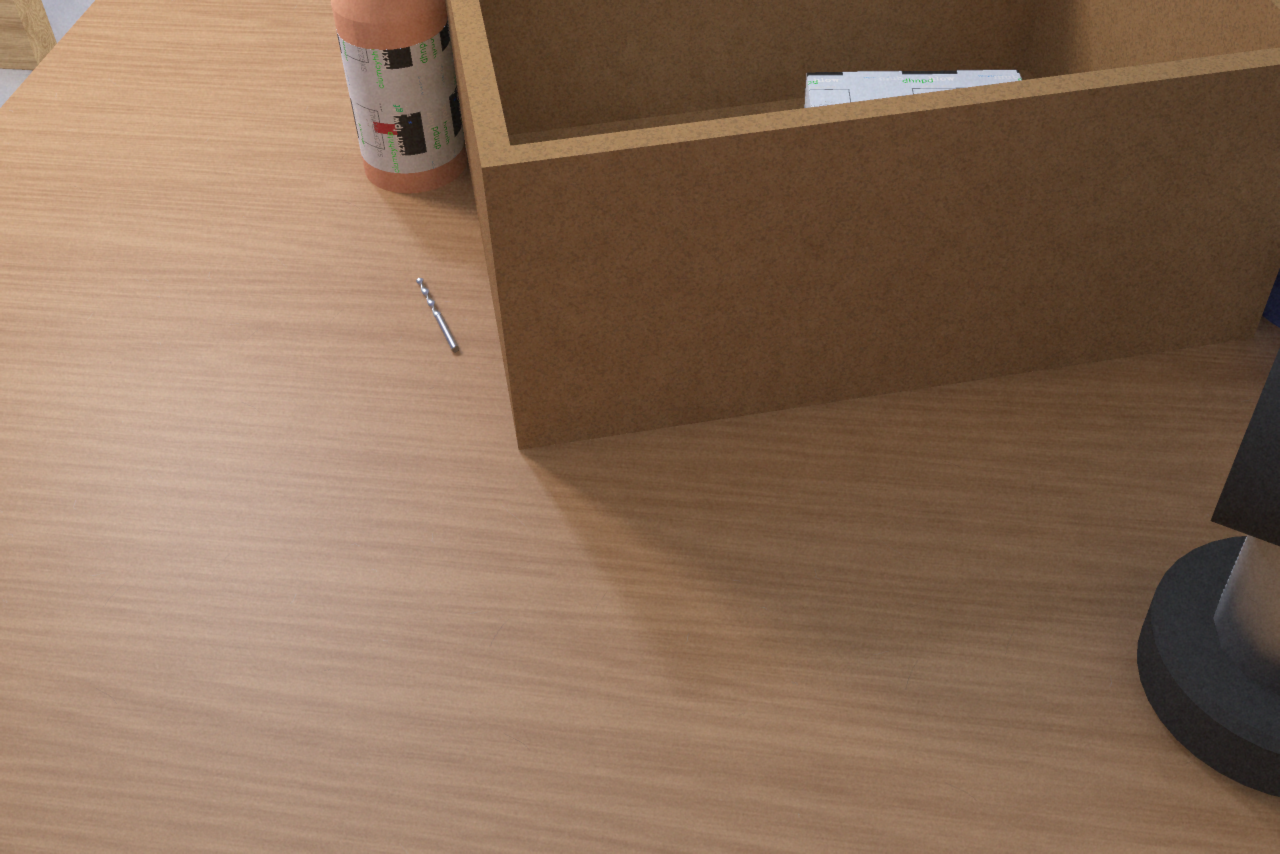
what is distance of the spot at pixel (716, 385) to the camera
It's about 69.0 cm away.
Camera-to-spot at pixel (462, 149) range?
86.9 cm from the camera.
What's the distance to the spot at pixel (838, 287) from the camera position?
It's 66.0 cm away.
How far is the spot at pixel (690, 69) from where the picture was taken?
Roughly 88.9 cm.
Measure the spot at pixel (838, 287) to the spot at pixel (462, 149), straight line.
Roughly 31.5 cm.
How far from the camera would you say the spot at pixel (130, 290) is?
Close to 79.9 cm.
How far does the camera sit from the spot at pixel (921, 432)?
The depth is 69.7 cm.
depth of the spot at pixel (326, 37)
The depth is 100.5 cm.
